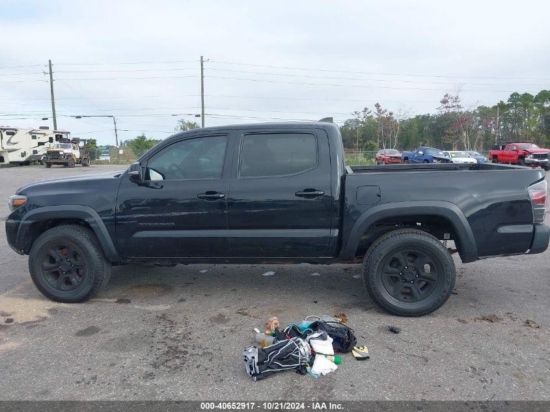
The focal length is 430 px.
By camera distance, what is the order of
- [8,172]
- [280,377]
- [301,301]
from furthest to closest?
1. [8,172]
2. [301,301]
3. [280,377]

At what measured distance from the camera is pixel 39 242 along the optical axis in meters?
4.41

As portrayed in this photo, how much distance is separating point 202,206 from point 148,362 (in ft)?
5.01

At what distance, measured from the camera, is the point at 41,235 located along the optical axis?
444cm

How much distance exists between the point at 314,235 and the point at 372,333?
1.03 metres

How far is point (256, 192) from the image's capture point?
413cm

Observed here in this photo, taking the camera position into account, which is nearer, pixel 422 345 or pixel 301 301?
pixel 422 345

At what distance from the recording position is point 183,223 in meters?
4.23

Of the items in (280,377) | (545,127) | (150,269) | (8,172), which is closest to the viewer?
(280,377)

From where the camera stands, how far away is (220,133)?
14.2 ft

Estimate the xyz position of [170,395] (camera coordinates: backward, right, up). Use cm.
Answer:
(-286, -70, -127)

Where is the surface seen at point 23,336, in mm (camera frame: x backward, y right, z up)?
(-3756, -2221, -1153)

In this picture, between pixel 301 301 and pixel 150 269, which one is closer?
pixel 301 301

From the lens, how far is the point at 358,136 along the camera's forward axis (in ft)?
187

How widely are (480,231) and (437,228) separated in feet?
1.70

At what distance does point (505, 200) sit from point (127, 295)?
4.01 metres

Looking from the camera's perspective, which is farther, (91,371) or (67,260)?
(67,260)

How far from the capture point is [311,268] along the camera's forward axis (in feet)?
18.9

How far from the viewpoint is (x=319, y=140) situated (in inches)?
166

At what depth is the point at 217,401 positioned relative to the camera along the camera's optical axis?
2.78m

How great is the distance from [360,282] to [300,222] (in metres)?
1.53

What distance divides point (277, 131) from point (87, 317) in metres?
2.62

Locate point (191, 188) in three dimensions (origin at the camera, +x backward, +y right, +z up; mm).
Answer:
(-4207, -823, 174)
